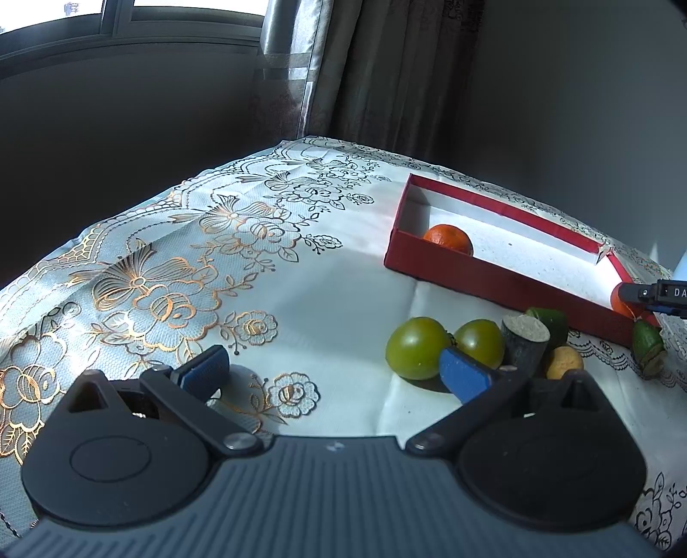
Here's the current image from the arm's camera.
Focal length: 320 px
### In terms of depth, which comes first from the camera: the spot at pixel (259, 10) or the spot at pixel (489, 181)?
the spot at pixel (259, 10)

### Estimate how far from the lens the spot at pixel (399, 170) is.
about 50.1 cm

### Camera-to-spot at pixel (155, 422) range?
about 6.0 cm

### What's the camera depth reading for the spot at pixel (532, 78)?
about 90.5 cm

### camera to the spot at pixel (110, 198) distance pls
about 56.3 cm

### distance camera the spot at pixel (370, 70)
about 63.0 cm

